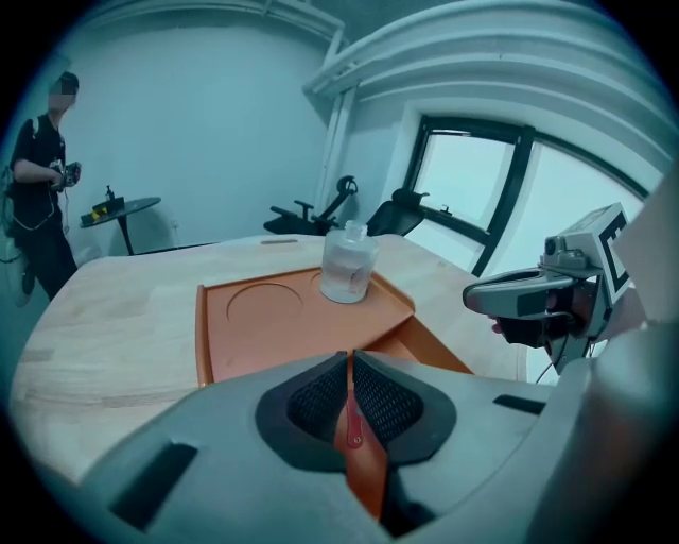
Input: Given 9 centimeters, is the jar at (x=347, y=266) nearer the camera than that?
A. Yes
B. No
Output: B
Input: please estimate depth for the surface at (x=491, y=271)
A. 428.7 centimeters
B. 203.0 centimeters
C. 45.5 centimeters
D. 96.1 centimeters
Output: D
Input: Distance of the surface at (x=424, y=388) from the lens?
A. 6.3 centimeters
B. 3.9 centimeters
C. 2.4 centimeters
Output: A
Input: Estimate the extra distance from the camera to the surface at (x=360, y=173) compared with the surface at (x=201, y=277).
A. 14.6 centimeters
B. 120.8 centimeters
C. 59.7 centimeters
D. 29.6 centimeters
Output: B
